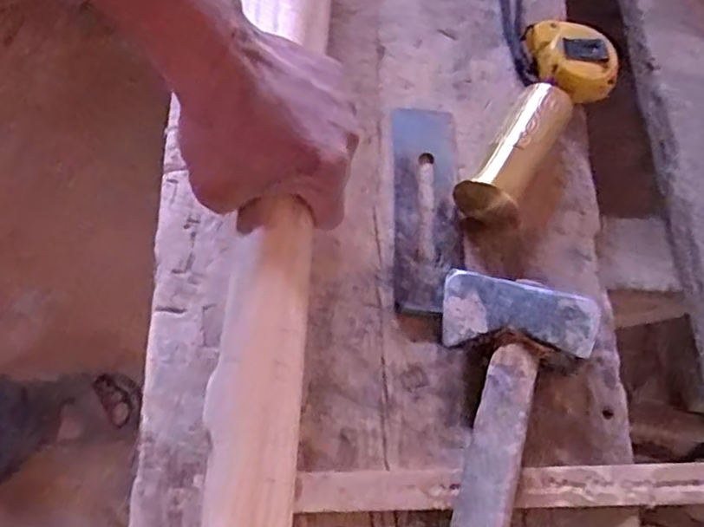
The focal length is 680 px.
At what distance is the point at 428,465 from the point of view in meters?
0.400

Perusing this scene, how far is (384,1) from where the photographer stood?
53.7 centimetres

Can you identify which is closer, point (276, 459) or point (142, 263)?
point (276, 459)

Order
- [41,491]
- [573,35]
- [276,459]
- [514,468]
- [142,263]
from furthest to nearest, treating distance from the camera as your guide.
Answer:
1. [142,263]
2. [41,491]
3. [573,35]
4. [514,468]
5. [276,459]

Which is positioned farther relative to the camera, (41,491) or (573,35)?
(41,491)

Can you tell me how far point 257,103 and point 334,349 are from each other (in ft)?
0.532

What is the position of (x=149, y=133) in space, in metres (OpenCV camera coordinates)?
(-0.402, -0.259, 1.350)

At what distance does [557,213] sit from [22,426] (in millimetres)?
897

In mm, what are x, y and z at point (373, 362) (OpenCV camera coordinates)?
(13, 63, 428)

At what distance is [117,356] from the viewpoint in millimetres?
1129

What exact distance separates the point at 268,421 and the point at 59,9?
1295mm

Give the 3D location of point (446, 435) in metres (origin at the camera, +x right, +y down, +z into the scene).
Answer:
(0.058, 0.105, 0.413)

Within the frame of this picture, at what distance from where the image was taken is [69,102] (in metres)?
1.368

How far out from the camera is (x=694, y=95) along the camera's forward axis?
517 mm

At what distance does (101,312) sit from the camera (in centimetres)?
118.8

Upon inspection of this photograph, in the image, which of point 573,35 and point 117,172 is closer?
point 573,35

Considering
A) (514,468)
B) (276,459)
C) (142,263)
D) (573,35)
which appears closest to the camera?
(276,459)

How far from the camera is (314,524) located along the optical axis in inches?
15.12

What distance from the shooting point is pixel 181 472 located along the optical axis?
1.292ft

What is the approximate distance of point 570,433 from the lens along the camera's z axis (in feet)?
1.344

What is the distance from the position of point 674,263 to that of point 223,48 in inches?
14.39

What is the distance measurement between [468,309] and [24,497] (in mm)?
861

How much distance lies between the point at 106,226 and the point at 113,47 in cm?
37.5
